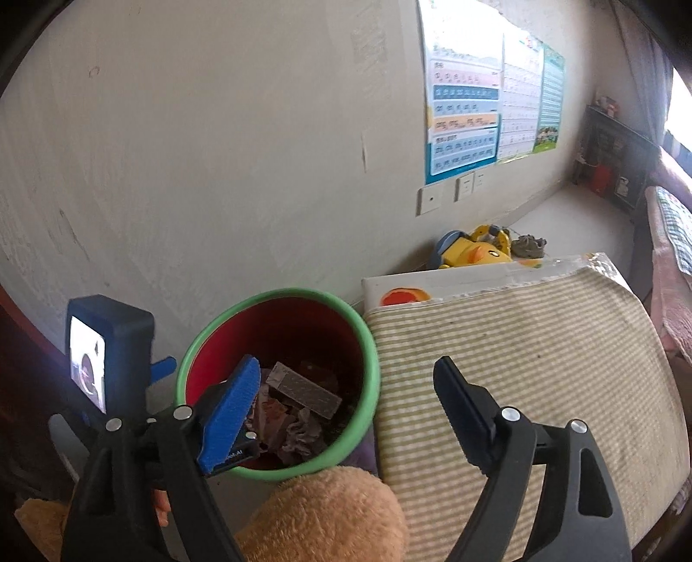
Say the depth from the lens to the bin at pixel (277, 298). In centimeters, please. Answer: ~35.2 centimeters
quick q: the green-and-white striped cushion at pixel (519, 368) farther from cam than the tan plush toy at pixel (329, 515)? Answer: yes
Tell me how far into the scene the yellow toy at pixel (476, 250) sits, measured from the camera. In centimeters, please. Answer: ~72.3 centimeters
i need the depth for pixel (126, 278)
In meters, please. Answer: ~0.383 meters
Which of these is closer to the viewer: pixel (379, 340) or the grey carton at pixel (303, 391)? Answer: pixel (379, 340)
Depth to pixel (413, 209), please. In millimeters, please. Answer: ~714 millimeters
